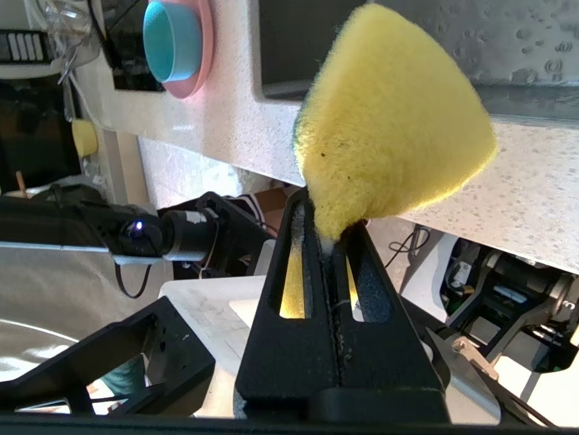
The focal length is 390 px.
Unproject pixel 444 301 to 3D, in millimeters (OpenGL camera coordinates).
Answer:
(443, -242, -1126)

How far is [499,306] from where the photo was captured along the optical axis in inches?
37.90

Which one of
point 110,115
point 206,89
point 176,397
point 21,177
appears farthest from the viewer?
point 21,177

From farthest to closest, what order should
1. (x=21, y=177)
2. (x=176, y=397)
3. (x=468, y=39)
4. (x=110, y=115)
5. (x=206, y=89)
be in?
(x=21, y=177) → (x=110, y=115) → (x=206, y=89) → (x=468, y=39) → (x=176, y=397)

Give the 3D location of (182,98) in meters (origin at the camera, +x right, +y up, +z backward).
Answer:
(-0.176, 0.193, -0.631)

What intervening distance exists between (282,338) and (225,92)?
54.4cm

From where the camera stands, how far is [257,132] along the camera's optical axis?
0.535 meters

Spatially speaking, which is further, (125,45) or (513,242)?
(125,45)

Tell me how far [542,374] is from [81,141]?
1.474 m

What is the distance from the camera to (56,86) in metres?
1.231

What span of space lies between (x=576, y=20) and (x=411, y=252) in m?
0.834

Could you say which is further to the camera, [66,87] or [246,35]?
[66,87]

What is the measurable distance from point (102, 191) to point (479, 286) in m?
1.205

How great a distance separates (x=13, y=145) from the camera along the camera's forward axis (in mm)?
1224

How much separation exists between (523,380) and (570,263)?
37.06 inches

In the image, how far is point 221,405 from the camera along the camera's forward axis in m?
0.282

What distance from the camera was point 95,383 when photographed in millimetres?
322

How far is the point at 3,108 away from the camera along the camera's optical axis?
3.875ft

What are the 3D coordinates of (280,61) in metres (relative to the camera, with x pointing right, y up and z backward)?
(-0.014, 0.219, -0.551)

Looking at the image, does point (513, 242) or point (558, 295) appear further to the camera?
point (558, 295)

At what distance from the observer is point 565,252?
0.280 meters

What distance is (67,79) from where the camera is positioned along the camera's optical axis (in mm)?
1192

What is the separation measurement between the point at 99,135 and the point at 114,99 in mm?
277
